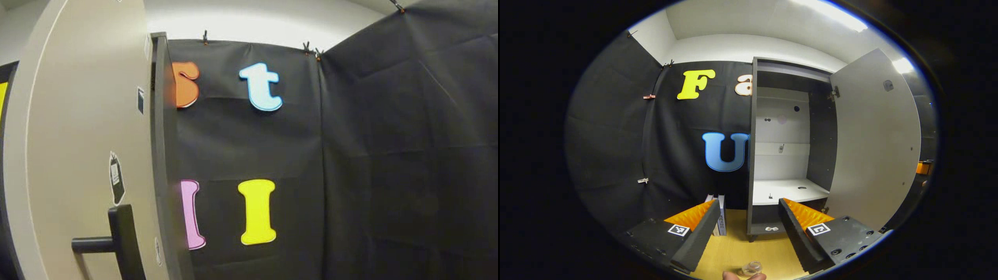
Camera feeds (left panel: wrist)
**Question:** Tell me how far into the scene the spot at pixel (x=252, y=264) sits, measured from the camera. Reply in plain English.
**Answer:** Close to 101.3 centimetres.

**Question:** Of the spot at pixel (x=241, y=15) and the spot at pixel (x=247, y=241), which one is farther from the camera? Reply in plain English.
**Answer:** I'd go with the spot at pixel (x=241, y=15).

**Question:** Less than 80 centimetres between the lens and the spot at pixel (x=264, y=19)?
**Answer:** No

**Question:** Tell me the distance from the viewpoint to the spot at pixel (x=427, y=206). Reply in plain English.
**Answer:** Approximately 62.0 centimetres.

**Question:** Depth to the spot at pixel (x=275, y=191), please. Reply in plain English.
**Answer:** Maybe 110.6 centimetres.

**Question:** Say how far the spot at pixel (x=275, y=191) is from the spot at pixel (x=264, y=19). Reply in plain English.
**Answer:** Somewhere around 109.1 centimetres.

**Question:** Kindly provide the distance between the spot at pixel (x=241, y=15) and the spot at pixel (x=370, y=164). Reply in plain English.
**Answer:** I get 112.8 centimetres.

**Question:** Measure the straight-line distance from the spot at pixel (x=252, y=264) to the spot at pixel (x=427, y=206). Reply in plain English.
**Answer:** About 79.4 centimetres apart.

